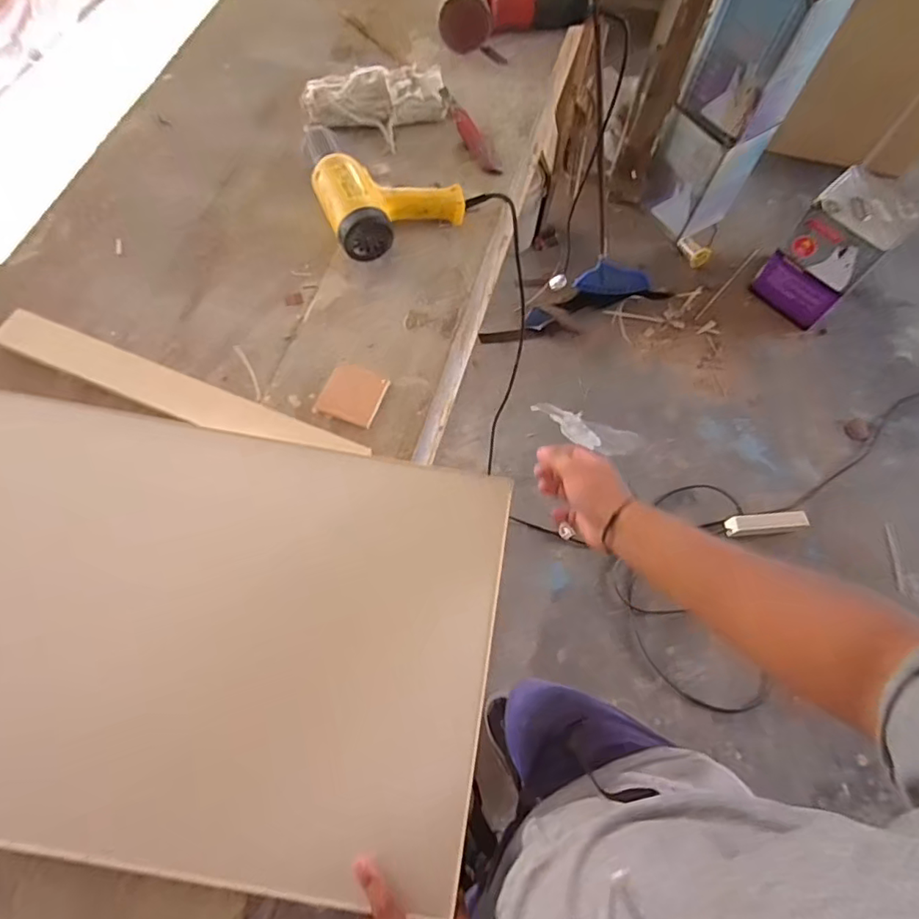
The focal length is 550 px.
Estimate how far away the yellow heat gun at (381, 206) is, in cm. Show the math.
Endpoints: (304, 139), (466, 209)
Physical span ~ 24.6 cm
Apparent span = sqrt((466 - 304)**2 + (209 - 139)**2) = 176 px
Depth = focal length * physical span / apparent span = 550 * 24.6 / 176 = 76.9 cm
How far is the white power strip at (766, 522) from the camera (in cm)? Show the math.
Endpoints: (723, 527), (808, 518)
Physical span ~ 22.4 cm
Apparent span = sqrt((808 - 723)**2 + (527 - 518)**2) = 85 px
Depth = focal length * physical span / apparent span = 550 * 22.4 / 85 = 144.9 cm
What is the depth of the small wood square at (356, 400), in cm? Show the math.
Endpoints: (323, 385), (380, 407)
Physical span ~ 7.4 cm
Apparent span = sqrt((380 - 323)**2 + (407 - 385)**2) = 61 px
Depth = focal length * physical span / apparent span = 550 * 7.4 / 61 = 66.7 cm
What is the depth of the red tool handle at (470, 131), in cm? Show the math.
Endpoints: (443, 87), (496, 175)
Physical span ~ 15.9 cm
Apparent span = sqrt((496 - 443)**2 + (175 - 87)**2) = 103 px
Depth = focal length * physical span / apparent span = 550 * 15.9 / 103 = 84.9 cm
